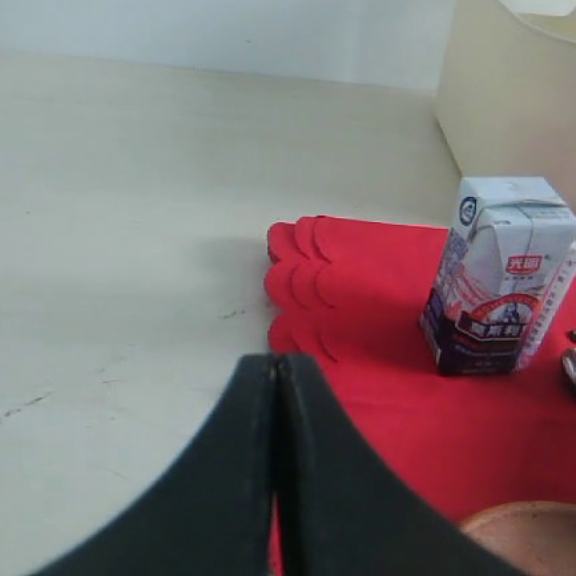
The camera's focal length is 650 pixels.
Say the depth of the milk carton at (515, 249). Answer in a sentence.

In this image, the depth of the milk carton at (515, 249) is roughly 29.5 centimeters.

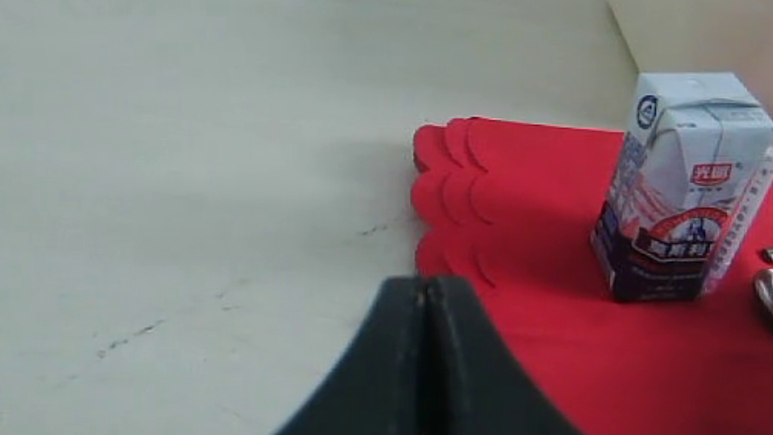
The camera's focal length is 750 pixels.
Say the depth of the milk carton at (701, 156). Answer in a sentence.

In this image, the depth of the milk carton at (701, 156) is roughly 29.6 centimeters.

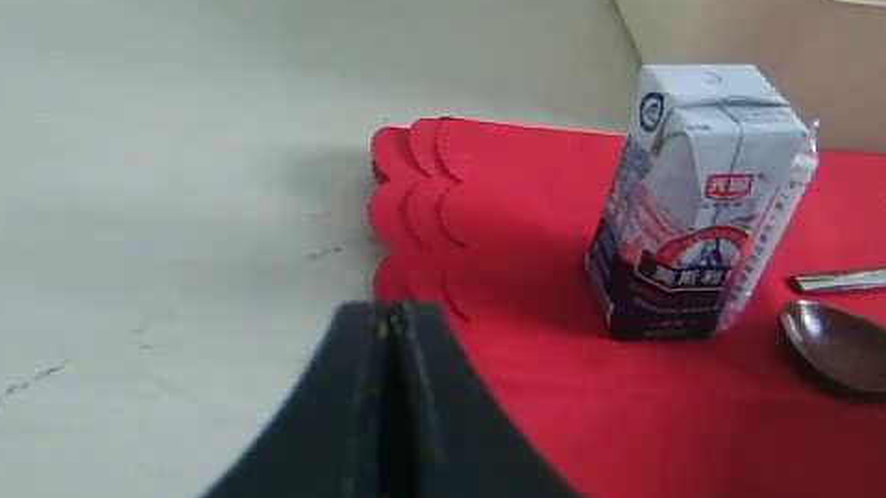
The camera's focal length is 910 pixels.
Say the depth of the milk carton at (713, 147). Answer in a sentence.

In this image, the depth of the milk carton at (713, 147) is roughly 29.4 centimeters.

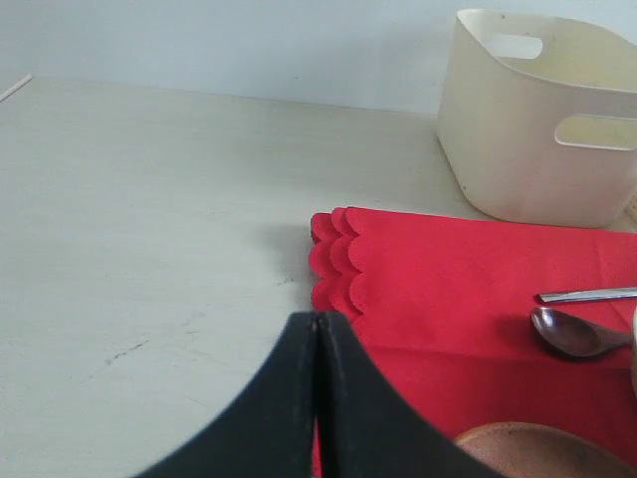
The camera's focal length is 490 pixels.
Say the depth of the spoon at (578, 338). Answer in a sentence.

In this image, the depth of the spoon at (578, 338) is roughly 34.7 centimeters.

